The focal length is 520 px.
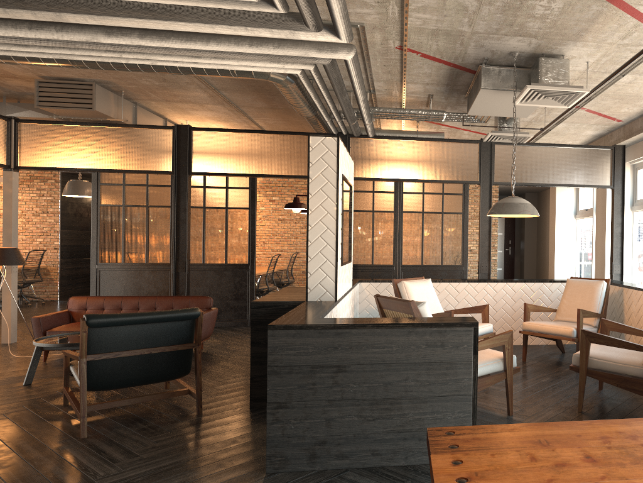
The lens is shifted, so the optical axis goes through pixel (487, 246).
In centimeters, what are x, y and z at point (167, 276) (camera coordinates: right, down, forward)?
(-468, 43, 764)

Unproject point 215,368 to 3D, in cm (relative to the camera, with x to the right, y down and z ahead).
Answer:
(-272, 122, 524)

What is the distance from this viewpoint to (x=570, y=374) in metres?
5.19

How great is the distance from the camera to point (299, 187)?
11487 millimetres

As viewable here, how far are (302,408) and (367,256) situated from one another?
5.30 meters

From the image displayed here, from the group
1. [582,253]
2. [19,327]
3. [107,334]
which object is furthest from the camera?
[582,253]

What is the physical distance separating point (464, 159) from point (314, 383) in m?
4.83

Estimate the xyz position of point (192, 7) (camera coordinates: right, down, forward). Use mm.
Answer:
(-1889, -1525, 3340)

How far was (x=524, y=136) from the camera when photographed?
6.90 m

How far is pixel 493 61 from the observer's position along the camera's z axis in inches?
205

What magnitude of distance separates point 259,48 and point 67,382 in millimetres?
2948

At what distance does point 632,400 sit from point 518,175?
154 inches

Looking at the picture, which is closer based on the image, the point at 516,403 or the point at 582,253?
the point at 516,403

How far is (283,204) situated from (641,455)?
11.4m

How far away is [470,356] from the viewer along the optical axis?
308 centimetres

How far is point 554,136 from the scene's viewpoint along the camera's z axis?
8808mm

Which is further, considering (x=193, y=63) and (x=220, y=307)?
(x=220, y=307)

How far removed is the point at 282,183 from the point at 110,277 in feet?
14.5

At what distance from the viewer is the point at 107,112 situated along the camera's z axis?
620 centimetres

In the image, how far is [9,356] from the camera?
564cm

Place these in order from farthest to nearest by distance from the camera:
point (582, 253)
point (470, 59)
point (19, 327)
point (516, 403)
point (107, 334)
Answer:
point (582, 253)
point (19, 327)
point (470, 59)
point (516, 403)
point (107, 334)

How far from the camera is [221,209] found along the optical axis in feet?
25.5

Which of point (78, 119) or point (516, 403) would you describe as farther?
point (78, 119)
